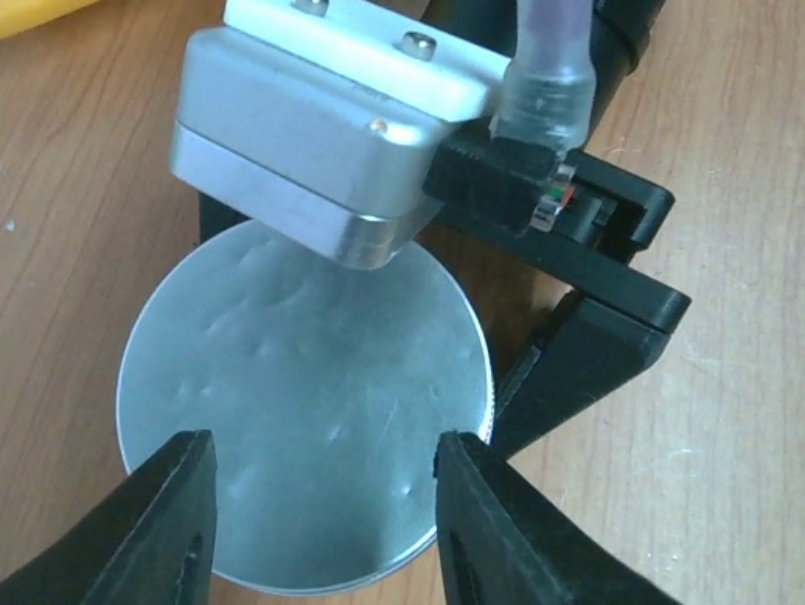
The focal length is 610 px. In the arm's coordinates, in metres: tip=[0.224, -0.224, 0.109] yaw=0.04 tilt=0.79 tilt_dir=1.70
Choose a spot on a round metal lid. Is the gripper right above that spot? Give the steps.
Round metal lid: pixel (324, 372)
Going straight down, the gripper lands at: (341, 472)
Error right in the image ~ -0.004 m
Error up in the image ~ 0.020 m
Image right, in the arm's axes = (cos(yaw), sin(yaw)) = (cos(0.04), sin(0.04)) = (0.999, 0.040)
Image up, in the arm's axes = (-sin(yaw), cos(yaw)) = (-0.040, 0.999)
Move = error right * image right + error up * image up = -0.004 * (0.999, 0.040) + 0.020 * (-0.040, 0.999) = (-0.005, 0.020) m
Target = tip + move = (0.224, -0.224) + (-0.005, 0.020) = (0.219, -0.204) m
Length of the move = sqrt((-0.005)**2 + 0.020**2) = 0.021 m
Lined up (within 0.02 m)? 0.021 >= 0.02, so no
